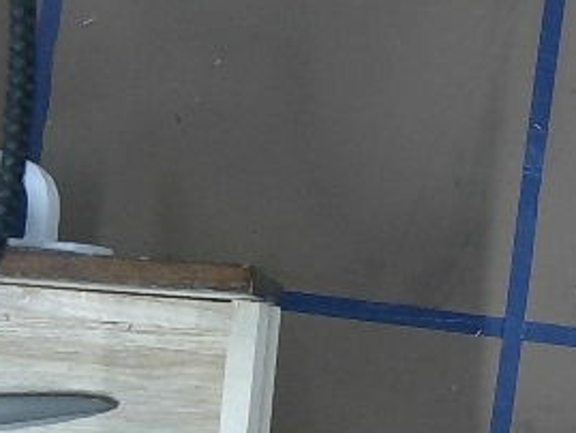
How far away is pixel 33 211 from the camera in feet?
1.151

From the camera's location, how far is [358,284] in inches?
19.15

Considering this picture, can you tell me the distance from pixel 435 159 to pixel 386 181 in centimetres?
2.6

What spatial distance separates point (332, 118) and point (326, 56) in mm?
30

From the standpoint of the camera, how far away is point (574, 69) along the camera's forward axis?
47.7cm

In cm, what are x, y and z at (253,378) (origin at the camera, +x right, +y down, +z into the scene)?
(-1.1, 5.3, 33.0)

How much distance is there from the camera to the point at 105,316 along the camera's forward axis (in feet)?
1.230

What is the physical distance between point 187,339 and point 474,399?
0.173 meters

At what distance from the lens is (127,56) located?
503 mm

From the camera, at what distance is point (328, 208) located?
489mm

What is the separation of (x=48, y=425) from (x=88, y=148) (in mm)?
167

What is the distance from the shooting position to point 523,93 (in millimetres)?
480

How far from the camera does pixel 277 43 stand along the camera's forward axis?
1.622 feet

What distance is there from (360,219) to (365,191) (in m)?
0.014

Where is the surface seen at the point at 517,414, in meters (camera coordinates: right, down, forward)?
(0.112, 0.097, 0.475)

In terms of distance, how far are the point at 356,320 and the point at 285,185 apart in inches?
2.93

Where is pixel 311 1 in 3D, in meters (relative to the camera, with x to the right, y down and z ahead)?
(0.012, -0.105, 0.493)

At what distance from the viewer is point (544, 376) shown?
47.4 cm
